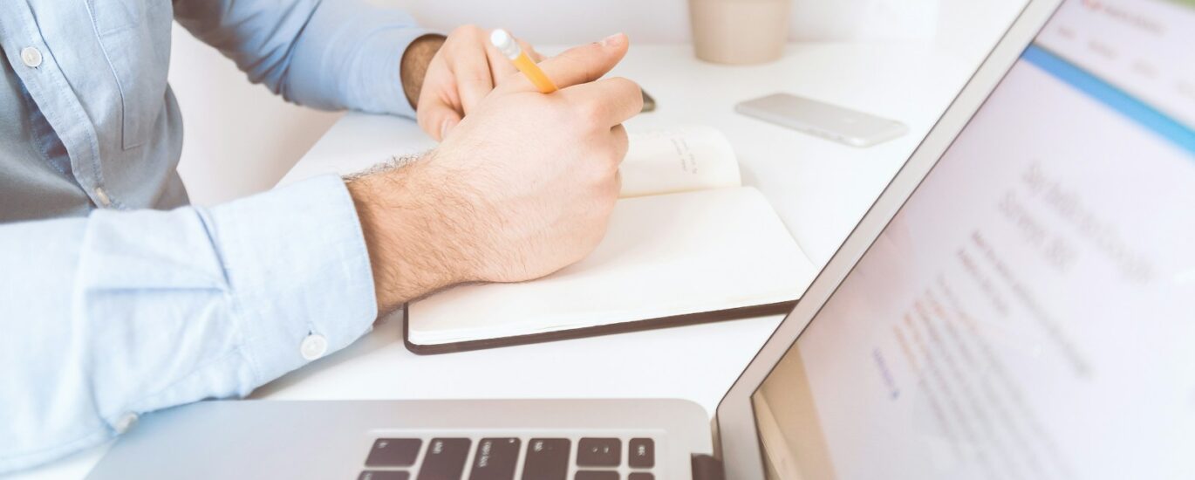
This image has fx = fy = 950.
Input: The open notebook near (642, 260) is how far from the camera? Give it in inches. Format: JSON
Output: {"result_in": 18.0}
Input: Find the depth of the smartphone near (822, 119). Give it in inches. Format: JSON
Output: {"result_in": 26.1}
